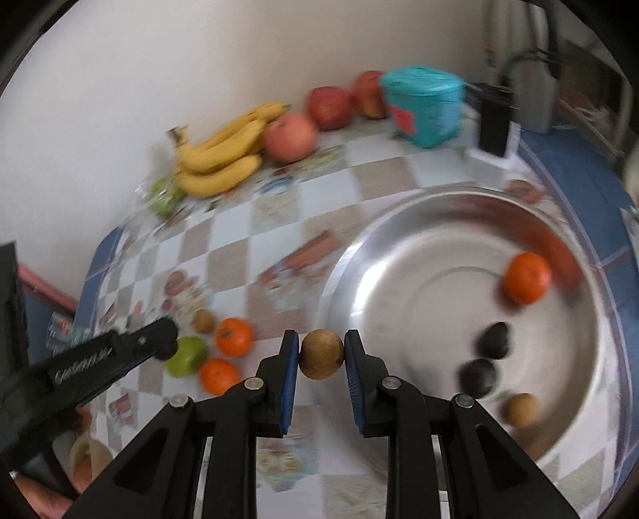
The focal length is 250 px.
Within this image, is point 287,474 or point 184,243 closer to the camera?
point 287,474

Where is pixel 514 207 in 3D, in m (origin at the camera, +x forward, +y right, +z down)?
(0.151, 0.165, -0.057)

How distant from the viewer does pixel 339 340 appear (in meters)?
0.12

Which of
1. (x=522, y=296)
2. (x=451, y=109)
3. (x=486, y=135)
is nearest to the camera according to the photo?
(x=522, y=296)

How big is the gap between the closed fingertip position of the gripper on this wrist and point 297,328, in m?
0.08

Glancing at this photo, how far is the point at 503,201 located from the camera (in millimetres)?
156

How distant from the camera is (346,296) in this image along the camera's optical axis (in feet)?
0.61

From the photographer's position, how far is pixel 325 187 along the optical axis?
27.0cm

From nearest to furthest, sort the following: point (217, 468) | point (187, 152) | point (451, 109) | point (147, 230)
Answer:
point (217, 468) < point (451, 109) < point (187, 152) < point (147, 230)

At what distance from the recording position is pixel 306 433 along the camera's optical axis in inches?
6.52

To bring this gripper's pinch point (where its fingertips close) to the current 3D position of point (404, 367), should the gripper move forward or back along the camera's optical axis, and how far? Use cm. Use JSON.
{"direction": "forward", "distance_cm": 3.5}

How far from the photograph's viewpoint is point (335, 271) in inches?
7.22

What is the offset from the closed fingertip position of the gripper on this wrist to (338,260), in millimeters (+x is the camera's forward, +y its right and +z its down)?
(58, 15, -47)

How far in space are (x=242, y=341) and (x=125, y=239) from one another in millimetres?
505

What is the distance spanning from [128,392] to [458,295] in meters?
0.43

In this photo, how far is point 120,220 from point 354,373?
30.35 inches

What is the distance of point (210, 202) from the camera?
1.154ft

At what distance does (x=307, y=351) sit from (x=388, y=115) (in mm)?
346

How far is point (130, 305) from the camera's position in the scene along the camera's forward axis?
0.33 m

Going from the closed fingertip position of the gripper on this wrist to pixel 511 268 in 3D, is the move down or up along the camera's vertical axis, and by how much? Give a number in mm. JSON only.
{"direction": "up", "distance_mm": 41}

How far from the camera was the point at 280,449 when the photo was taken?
16.4 centimetres

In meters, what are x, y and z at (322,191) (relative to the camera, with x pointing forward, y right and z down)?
(0.269, 0.004, -0.095)

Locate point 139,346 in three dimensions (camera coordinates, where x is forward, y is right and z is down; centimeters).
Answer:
(11.4, -10.8, 4.3)

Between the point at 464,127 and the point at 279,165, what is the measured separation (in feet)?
0.89

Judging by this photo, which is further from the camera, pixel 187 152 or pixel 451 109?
pixel 187 152

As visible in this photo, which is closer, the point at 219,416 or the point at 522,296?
the point at 219,416

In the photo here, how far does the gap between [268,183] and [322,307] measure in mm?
215
